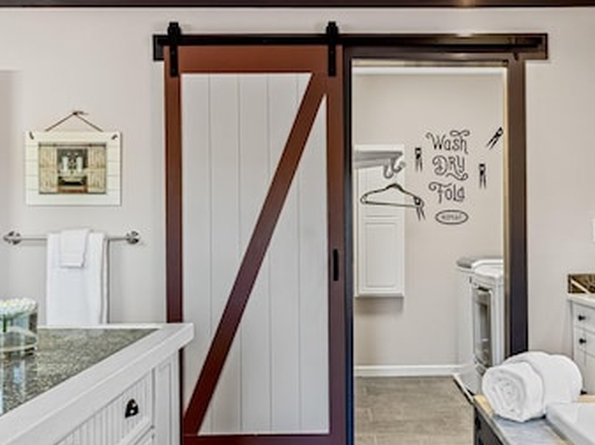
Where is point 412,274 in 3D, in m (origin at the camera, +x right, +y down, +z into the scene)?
(0.96, 0.43, 5.42)

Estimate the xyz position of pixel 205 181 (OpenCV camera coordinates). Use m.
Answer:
(-0.47, -0.21, 3.52)

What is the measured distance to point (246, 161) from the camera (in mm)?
3505

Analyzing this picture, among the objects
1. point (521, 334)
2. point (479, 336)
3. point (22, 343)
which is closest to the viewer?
point (22, 343)

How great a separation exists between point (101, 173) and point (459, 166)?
297 centimetres

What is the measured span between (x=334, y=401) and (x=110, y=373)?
2.22 metres

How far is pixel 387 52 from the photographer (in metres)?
3.48

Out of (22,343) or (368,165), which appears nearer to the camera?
(22,343)

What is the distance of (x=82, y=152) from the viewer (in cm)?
359

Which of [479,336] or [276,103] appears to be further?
[479,336]

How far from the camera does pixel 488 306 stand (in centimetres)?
440

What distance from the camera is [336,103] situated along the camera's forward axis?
349 cm

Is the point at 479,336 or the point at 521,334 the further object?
the point at 479,336

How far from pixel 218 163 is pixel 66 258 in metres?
0.90

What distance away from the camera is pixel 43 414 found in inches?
43.1

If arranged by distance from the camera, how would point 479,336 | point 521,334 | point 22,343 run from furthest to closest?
point 479,336 > point 521,334 > point 22,343

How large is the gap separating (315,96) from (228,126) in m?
0.48

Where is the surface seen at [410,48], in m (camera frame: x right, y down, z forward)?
(0.60, -0.92, 3.48)

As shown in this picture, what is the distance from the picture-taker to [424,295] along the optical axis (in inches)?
213

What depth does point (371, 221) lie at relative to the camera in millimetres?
5315

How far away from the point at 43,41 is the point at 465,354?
11.9 feet

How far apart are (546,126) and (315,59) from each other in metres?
1.28

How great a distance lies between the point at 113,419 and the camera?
1.49 meters
